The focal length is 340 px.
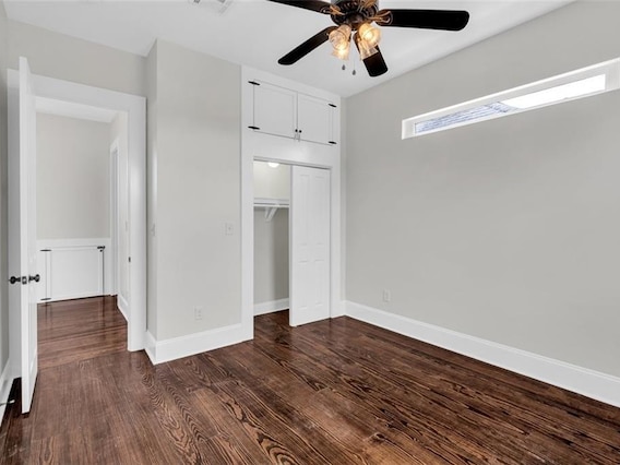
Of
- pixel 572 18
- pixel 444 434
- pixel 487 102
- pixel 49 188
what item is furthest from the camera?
pixel 49 188

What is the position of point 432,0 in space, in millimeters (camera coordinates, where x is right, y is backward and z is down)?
(883, -2409, -1666)

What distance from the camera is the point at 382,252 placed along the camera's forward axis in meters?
3.96

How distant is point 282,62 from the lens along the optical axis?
239 centimetres

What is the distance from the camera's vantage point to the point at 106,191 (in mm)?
5501

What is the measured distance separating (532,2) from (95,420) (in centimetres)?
416

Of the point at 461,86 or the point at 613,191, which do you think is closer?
the point at 613,191

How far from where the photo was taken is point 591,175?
2.39m

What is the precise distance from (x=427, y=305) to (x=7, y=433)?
3368mm

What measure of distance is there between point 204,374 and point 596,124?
3509 millimetres

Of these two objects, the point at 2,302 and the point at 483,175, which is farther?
the point at 483,175

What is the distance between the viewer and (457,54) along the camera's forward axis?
3164mm

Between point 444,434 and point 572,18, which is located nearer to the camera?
point 444,434

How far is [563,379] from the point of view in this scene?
252cm

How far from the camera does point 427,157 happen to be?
3459 millimetres

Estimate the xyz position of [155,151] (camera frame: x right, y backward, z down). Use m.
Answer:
(-1.39, -3.07, -0.73)

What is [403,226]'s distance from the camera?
3716mm

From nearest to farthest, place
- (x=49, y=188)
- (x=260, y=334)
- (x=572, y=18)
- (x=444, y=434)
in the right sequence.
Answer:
(x=444, y=434), (x=572, y=18), (x=260, y=334), (x=49, y=188)

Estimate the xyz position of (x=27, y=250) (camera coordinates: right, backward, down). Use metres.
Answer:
(-1.86, -2.26, 0.12)

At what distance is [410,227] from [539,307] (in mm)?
1384

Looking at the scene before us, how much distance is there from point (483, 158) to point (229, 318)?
9.41 ft

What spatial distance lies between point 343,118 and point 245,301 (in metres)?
2.63

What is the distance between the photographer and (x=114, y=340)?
3.56 m
